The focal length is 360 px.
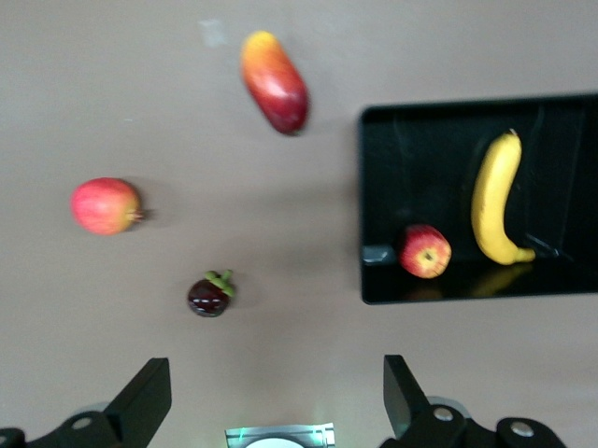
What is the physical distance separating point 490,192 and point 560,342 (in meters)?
0.313

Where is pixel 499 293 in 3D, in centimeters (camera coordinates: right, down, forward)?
(25.0, 8.3, 45.5)

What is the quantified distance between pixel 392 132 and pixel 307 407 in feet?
1.593

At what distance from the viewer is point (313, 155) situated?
19.65 inches

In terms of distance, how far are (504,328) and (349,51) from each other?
48.5cm

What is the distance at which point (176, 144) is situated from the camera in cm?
49.6

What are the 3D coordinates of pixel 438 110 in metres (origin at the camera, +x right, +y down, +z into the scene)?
(0.181, -0.155, 0.476)

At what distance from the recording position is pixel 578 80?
463 millimetres

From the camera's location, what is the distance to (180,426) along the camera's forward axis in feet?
2.161

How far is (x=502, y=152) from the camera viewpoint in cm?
46.1

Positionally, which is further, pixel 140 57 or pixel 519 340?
pixel 519 340

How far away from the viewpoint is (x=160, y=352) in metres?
0.608

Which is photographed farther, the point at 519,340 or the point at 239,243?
the point at 519,340

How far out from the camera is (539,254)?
538mm

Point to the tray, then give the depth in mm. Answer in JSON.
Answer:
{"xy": [411, 168], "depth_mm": 504}

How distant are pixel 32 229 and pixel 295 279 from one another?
405 millimetres

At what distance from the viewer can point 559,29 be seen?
0.445 meters

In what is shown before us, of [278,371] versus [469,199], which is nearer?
[469,199]
